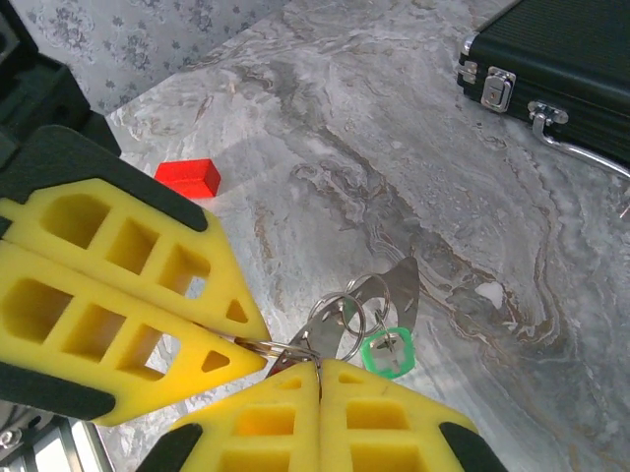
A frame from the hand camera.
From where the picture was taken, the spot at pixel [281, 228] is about 36.4 centimetres away.
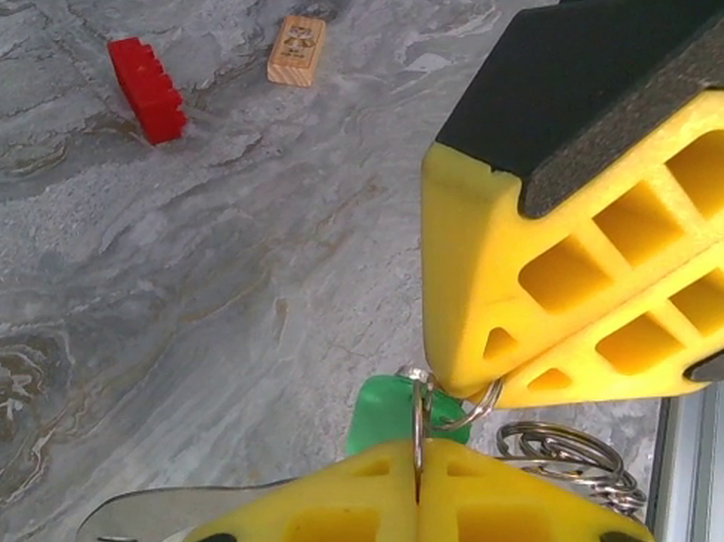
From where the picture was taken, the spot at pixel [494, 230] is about 7.3 centimetres away.
